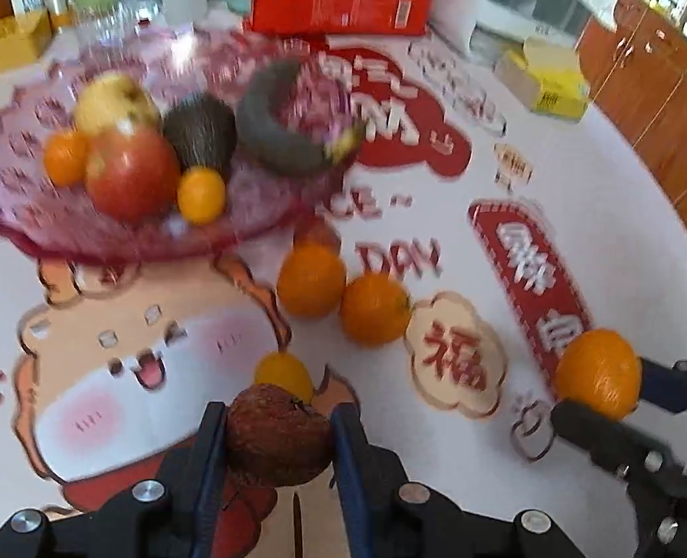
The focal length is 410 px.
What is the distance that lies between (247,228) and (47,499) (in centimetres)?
18.6

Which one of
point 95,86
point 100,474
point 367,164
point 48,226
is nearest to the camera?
point 100,474

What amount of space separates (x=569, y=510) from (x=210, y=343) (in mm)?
277

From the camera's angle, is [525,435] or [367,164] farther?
[367,164]

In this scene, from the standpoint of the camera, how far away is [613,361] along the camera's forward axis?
0.14m

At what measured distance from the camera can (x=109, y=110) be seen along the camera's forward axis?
237mm

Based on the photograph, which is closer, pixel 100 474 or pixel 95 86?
pixel 100 474

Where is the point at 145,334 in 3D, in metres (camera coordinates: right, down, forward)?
(-0.117, 0.032, 0.222)

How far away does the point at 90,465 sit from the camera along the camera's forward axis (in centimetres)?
17.2

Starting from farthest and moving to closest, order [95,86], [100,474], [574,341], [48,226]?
[95,86] → [48,226] → [100,474] → [574,341]

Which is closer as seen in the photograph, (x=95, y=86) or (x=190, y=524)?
(x=190, y=524)

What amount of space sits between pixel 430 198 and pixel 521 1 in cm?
42.8

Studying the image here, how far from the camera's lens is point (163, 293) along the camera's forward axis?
0.24m

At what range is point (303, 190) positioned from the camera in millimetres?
234

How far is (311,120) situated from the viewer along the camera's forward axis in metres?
0.29

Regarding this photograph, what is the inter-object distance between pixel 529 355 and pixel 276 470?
248 mm

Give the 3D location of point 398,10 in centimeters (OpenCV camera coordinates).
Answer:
(9.6, -38.8, 50.1)

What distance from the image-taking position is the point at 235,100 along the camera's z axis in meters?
0.33

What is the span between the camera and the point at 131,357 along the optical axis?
8.33 inches

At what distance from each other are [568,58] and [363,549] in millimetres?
714

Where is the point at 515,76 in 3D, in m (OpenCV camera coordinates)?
(0.270, -0.304, 0.527)

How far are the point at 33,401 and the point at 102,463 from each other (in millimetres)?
58

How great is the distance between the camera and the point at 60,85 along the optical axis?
256 millimetres
